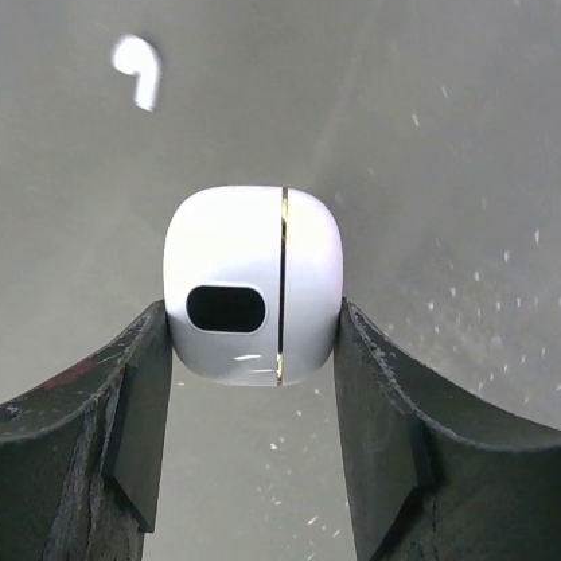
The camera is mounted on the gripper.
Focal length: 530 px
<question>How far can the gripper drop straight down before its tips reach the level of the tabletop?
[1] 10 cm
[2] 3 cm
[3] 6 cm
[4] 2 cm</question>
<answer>[1] 10 cm</answer>
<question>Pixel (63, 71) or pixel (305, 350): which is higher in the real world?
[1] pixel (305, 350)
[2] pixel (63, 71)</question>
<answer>[1] pixel (305, 350)</answer>
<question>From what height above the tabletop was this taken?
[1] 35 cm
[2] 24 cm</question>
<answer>[2] 24 cm</answer>
